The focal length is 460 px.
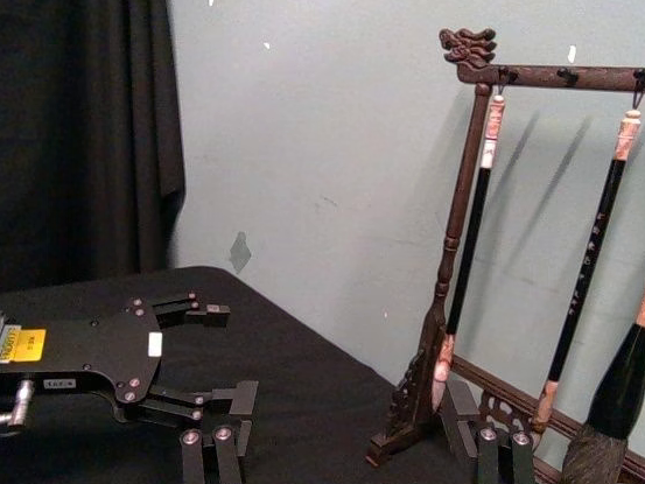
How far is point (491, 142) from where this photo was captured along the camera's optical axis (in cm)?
32.3

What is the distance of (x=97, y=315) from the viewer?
0.63 m

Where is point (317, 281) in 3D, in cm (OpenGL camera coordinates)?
(-0.6, -5.5, -64.2)

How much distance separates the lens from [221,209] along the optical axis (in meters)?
0.85

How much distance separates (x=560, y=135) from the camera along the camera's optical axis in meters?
0.36

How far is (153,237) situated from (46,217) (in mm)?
209

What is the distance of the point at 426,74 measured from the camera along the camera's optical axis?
460 millimetres

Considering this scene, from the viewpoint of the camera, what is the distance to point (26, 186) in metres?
0.90

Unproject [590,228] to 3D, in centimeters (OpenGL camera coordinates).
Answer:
(20.8, 1.1, -35.1)

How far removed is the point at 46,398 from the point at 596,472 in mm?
483

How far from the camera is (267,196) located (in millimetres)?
719

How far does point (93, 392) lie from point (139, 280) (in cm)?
48.2

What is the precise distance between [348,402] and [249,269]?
0.36 metres

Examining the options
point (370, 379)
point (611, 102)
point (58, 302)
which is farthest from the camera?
point (58, 302)

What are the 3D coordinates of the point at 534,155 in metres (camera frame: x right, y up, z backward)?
(0.177, 0.072, -0.379)

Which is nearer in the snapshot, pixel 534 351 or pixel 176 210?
pixel 534 351

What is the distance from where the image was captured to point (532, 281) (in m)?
0.39

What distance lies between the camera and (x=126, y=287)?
0.72m

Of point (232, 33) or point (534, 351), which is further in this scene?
point (232, 33)

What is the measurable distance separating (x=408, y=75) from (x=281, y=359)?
35.8 cm

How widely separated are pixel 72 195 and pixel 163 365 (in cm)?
58.9

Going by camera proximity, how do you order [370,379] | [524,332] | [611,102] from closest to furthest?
[611,102] < [524,332] < [370,379]

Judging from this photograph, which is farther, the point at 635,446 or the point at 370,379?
the point at 370,379
